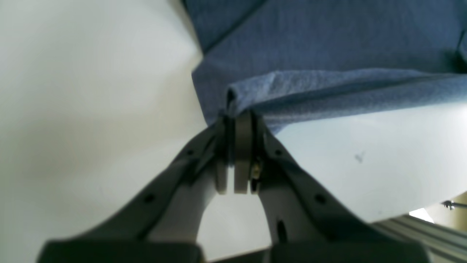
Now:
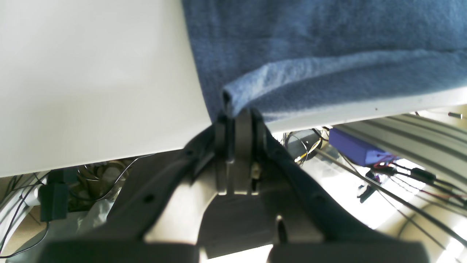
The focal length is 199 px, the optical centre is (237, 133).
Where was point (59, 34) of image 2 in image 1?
[128, 193]
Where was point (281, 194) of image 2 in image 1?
on the gripper
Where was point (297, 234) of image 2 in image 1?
on the gripper
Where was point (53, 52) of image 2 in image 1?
[121, 204]
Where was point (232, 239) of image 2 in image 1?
out of view
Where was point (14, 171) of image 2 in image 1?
out of view
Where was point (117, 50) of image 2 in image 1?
hidden
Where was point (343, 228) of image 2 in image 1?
on the gripper
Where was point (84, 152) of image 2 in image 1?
out of view
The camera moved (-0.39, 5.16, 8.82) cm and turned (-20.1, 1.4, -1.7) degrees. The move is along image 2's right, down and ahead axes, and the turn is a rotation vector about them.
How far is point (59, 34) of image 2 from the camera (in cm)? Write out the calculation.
Match in image 1: (128, 193)
Lens distortion: small
Corrected for the turn = (128, 193) rotated by (20.1, -1.4, 1.7) degrees = (125, 119)
Parallax in y = 119 - 34 = 85 px
Pixels from centre = 119 - 133 = -14 px
Depth = (focal length * move down - pixels from centre * move ahead) / parallax = (199 * 5.16 - (-14) * 8.82) / 85 = (1026.84 - (-123.48)) / 85 = 1150.32 / 85 = 13.5 cm
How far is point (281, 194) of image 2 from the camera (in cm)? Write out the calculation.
Match in image 1: it moves with the camera, so can't triangulate
Depth by eye ~ 7.6 cm
